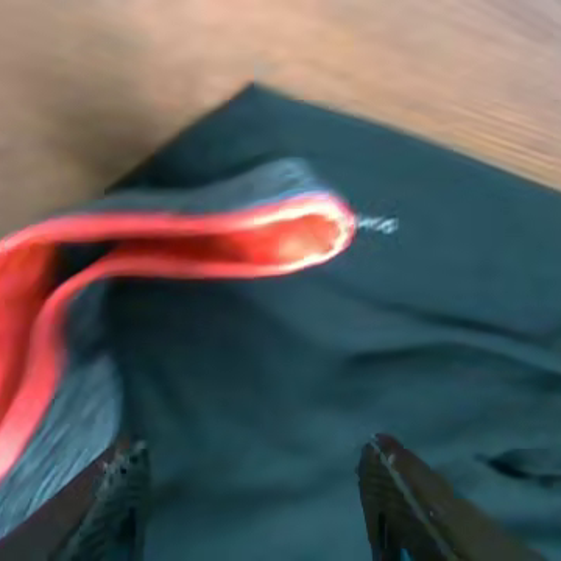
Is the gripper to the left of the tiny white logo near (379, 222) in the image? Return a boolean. True
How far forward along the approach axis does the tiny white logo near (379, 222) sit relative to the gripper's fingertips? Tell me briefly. Approximately 200 millimetres.
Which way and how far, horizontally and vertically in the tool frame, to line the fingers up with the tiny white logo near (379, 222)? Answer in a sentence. You'd move 68 millimetres to the right and 23 millimetres down.
